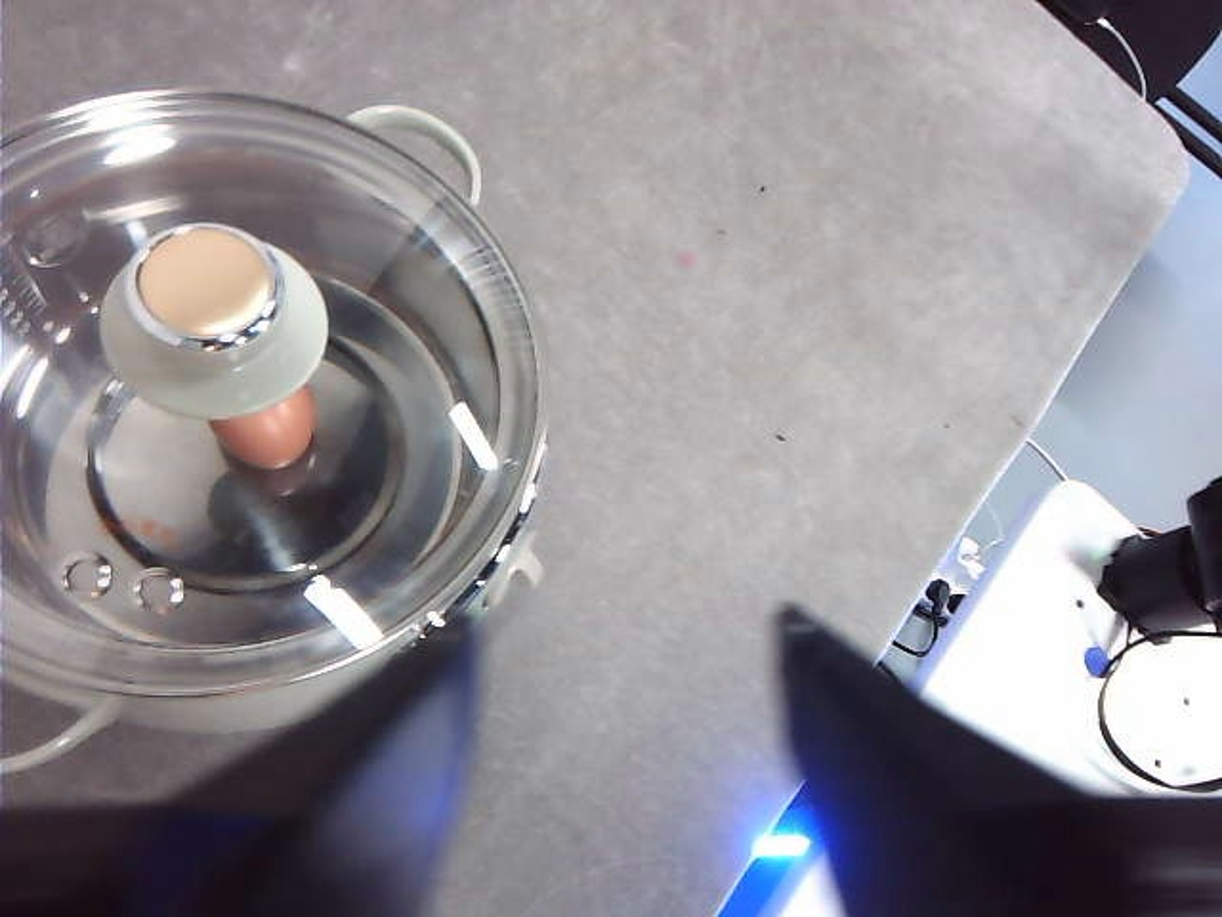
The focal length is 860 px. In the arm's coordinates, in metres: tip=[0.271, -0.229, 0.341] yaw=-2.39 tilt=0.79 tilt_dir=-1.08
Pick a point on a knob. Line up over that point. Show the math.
Knob: pixel (266, 430)
Spot straight below the gripper: (462, 770)
Error right in the picture: about -0.101 m
Error up in the picture: about 0.138 m
Picture right, in the arm's axes = (cos(yaw), sin(yaw)) = (cos(-2.39), sin(-2.39)) = (-0.731, -0.683)
Picture up, in the arm's axes = (-sin(yaw), cos(yaw)) = (0.683, -0.731)
Move = error right * picture right + error up * picture up = -0.101 * (-0.731, -0.683) + 0.138 * (0.683, -0.731) = (0.168, -0.032) m
Goal = tip + move = (0.271, -0.229) + (0.168, -0.032) = (0.439, -0.261) m
Distance to move = sqrt(0.168^2 + (-0.032)^2) = 0.171 m
Lined up to begin with (within 0.02 m)? 0.171 >= 0.02, so no
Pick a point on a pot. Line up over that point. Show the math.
Pot: pixel (363, 383)
Spot straight below the gripper: (462, 770)
Error right in the picture: about -0.066 m
Error up in the picture: about 0.193 m
Picture right, in the arm's axes = (cos(yaw), sin(yaw)) = (cos(-2.39), sin(-2.39)) = (-0.731, -0.683)
Picture up, in the arm's axes = (-sin(yaw), cos(yaw)) = (0.683, -0.731)
Move = error right * picture right + error up * picture up = -0.066 * (-0.731, -0.683) + 0.193 * (0.683, -0.731) = (0.180, -0.096) m
Goal = tip + move = (0.271, -0.229) + (0.180, -0.096) = (0.451, -0.325) m
Distance to move = sqrt(0.180^2 + (-0.096)^2) = 0.204 m
Lined up to begin with (within 0.02 m)? 0.204 >= 0.02, so no
